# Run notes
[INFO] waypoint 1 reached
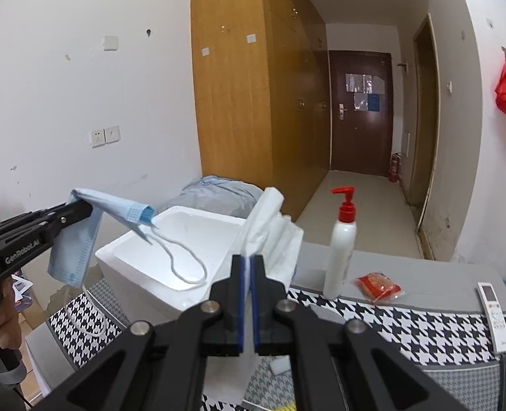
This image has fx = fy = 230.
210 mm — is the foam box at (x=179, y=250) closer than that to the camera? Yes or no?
No.
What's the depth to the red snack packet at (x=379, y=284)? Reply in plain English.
Roughly 355 mm from the viewpoint.
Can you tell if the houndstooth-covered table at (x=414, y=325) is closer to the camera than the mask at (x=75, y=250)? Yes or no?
No.
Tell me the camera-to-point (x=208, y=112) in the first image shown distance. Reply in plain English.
About 1514 mm from the camera.
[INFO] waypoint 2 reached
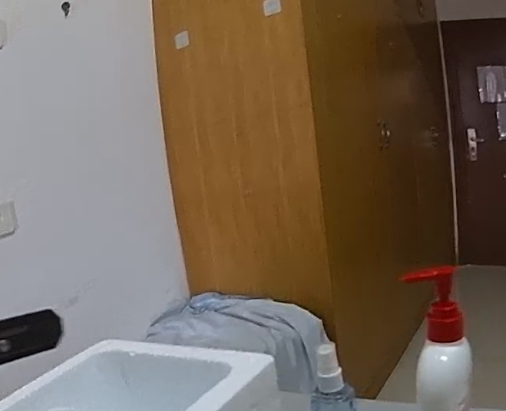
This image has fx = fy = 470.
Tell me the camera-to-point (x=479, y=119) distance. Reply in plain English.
Roughly 3400 mm from the viewpoint.
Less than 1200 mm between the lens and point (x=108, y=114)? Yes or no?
No.
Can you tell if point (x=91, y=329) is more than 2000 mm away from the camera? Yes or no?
No.
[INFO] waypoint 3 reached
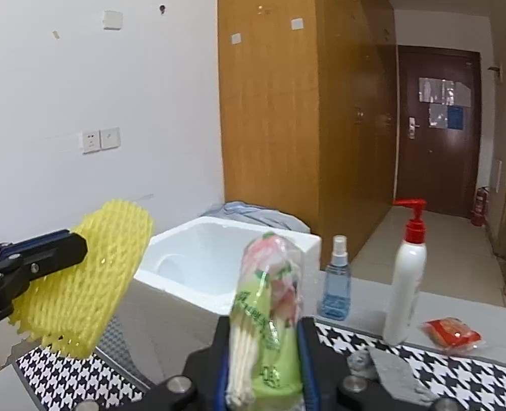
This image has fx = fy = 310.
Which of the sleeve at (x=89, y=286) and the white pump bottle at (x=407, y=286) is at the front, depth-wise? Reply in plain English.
Closer: the sleeve
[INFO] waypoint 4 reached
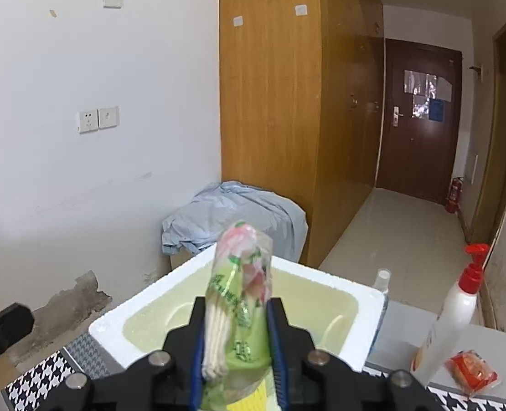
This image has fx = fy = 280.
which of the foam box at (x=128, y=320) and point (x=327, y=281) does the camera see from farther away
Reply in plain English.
Point (x=327, y=281) is the more distant one.
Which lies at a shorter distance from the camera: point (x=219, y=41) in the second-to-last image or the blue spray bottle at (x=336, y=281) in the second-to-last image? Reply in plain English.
The blue spray bottle at (x=336, y=281) in the second-to-last image is the nearer one.
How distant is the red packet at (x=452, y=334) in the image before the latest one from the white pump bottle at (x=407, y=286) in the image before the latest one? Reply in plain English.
Best guess: 112 mm.
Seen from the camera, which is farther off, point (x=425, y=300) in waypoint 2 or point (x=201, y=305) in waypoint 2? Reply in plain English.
point (x=425, y=300) in waypoint 2
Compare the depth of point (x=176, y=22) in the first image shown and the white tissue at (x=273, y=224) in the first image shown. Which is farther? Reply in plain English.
Point (x=176, y=22) in the first image shown is farther.
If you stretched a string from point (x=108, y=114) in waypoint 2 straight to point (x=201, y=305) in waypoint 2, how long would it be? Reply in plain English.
Around 757 mm.
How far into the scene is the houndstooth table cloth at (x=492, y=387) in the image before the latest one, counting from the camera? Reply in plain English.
Approximately 248 mm.
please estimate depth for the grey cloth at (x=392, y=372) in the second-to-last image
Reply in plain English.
It's about 285 mm away.
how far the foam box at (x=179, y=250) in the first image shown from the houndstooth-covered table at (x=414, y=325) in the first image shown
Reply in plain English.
Best guess: 432 mm.
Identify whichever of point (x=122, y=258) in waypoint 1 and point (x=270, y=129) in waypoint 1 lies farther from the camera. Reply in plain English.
Looks like point (x=270, y=129) in waypoint 1.
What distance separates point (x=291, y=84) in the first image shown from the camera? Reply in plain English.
1593 mm.
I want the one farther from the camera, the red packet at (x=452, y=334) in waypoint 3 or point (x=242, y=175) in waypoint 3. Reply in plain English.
It would be point (x=242, y=175) in waypoint 3.
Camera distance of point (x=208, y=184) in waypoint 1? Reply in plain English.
Its depth is about 1650 mm.
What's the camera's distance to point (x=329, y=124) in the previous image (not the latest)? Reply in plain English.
1528 mm.
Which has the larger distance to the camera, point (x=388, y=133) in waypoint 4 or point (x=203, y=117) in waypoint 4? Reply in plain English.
Point (x=388, y=133) in waypoint 4 is the farther one.
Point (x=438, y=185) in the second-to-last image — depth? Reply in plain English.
I'd say 3277 mm.
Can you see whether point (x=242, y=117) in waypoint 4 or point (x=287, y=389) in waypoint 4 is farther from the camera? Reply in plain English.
That's point (x=242, y=117) in waypoint 4.
